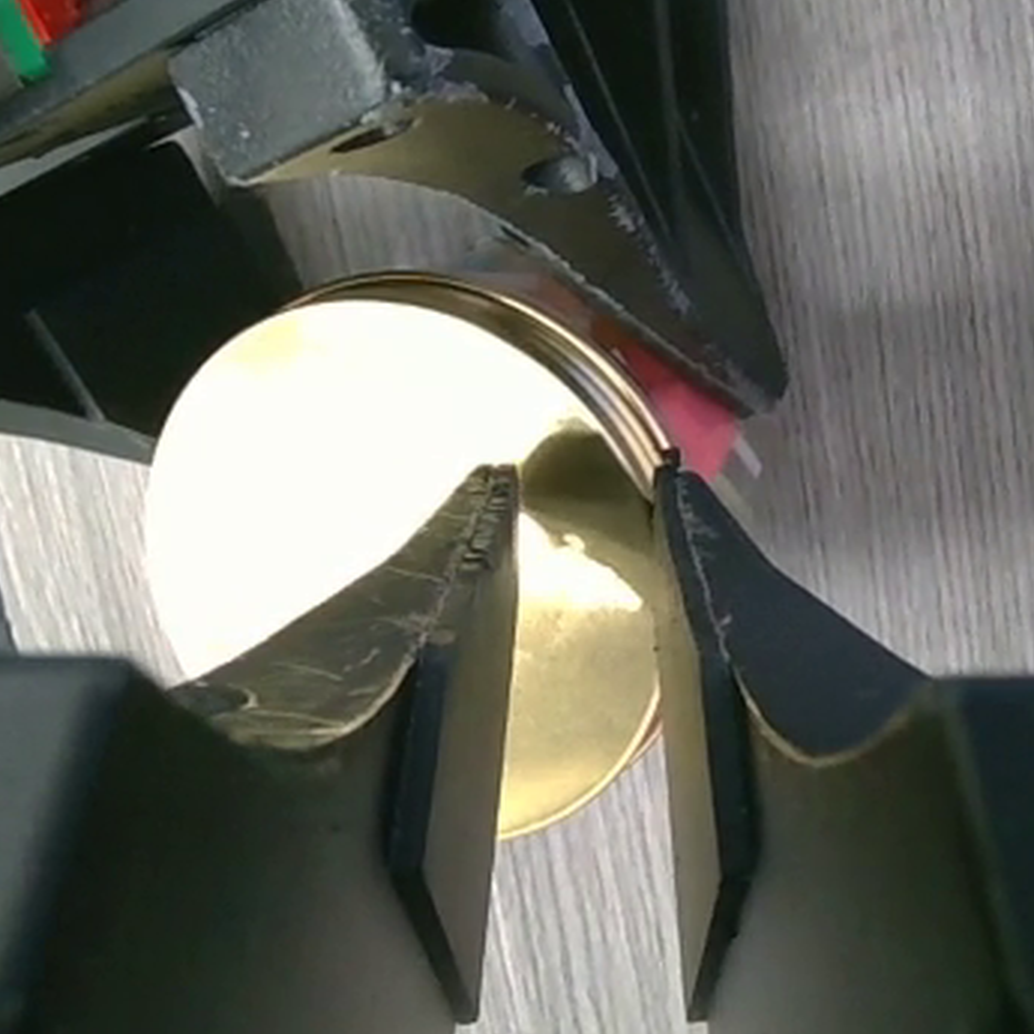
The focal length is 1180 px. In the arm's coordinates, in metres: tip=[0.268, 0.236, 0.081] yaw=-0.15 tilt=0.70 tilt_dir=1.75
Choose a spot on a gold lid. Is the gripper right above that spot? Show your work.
Gold lid: pixel (334, 424)
Where the gripper would land: (584, 496)
Gap right in the picture ≈ -0.035 m
Gap up in the picture ≈ 0.007 m
Picture right, in the arm's axes = (cos(yaw), sin(yaw)) = (cos(-0.15), sin(-0.15)) = (0.989, -0.149)
Picture up, in the arm's axes = (-sin(yaw), cos(yaw)) = (0.149, 0.989)
Move = gap right × picture right + gap up × picture up = -0.035 × (0.989, -0.149) + 0.007 × (0.149, 0.989) = (-0.034, 0.012) m
New position = tip + move = (0.268, 0.236) + (-0.034, 0.012) = (0.234, 0.248) m
Length of the move = √((-0.034)² + 0.012²) = 0.036 m
Lined up (within 0.02 m)? 0.036 ≥ 0.02, so no
